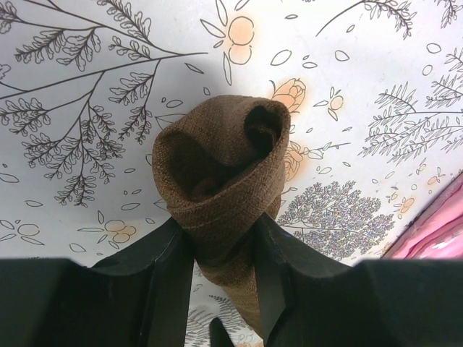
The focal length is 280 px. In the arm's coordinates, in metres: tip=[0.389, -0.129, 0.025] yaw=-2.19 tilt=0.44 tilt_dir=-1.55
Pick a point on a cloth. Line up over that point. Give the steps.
Cloth: at (435, 236)
Going straight down, the gripper lands at: (223, 210)
Gap right in the image ≈ 0.200 m
Gap up in the image ≈ -0.089 m
Image right, in the arm's axes = (cos(yaw), sin(yaw)) = (cos(-2.19), sin(-2.19)) = (-0.580, -0.814)
Image up, in the arm's axes = (-sin(yaw), cos(yaw)) = (0.814, -0.580)
Move = gap right × image right + gap up × image up = 0.200 × (-0.580, -0.814) + (-0.089) × (0.814, -0.580) = (-0.188, -0.111) m
New position = tip + move = (0.389, -0.129) + (-0.188, -0.111) = (0.201, -0.240) m
Length of the move = √((-0.188)² + (-0.111)²) = 0.218 m
Already lined up (within 0.02 m)? 0.218 ≥ 0.02, so no
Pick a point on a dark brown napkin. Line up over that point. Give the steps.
Dark brown napkin: at (219, 165)
Going straight down, the gripper lands at: (223, 210)
Gap right in the image ≈ -0.006 m
Gap up in the image ≈ 0.035 m
Image right, in the arm's axes = (cos(yaw), sin(yaw)) = (cos(-2.19), sin(-2.19)) = (-0.580, -0.814)
Image up, in the arm's axes = (-sin(yaw), cos(yaw)) = (0.814, -0.580)
Move = gap right × image right + gap up × image up = -0.006 × (-0.580, -0.814) + 0.035 × (0.814, -0.580) = (0.032, -0.015) m
New position = tip + move = (0.389, -0.129) + (0.032, -0.015) = (0.421, -0.144) m
Length of the move = √(0.032² + (-0.015)²) = 0.035 m
Already lined up (within 0.02 m)? 0.035 ≥ 0.02, so no
